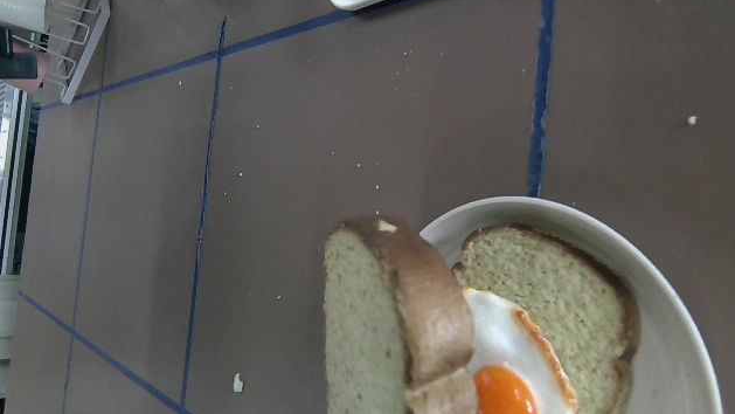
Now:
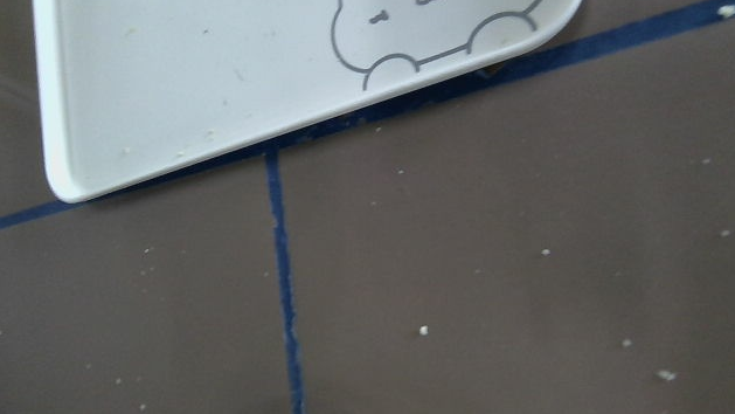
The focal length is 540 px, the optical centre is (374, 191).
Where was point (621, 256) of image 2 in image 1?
out of view
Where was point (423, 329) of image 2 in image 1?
[692, 119]
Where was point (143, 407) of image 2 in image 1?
[379, 188]
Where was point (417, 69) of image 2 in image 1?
out of view
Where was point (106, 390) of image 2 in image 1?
[347, 173]
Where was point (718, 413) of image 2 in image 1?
out of view
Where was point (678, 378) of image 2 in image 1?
out of view
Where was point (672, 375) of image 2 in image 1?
out of view
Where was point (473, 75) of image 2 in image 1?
out of view
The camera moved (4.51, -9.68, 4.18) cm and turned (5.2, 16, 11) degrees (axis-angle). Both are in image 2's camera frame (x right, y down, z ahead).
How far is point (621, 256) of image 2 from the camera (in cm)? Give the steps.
Match in image 1: out of view, so can't triangulate
Depth by eye: about 21.8 cm
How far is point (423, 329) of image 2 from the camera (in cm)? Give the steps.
Match in image 1: (692, 119)
Lens distortion: small
With the camera's turn undone = (692, 119) rotated by (-5.2, -16, -11) degrees = (500, 135)
Shift in y = 135 - 329 = -194 px
Pixels from centre = 135 - 191 = -56 px
Depth = (focal length * move down - pixels from centre * move ahead) / shift = (540 * (-9.68) - (-56) * 4.18) / (-194) = (-5227.2 - (-234.08)) / (-194) = -4993.12 / (-194) = 25.7 cm
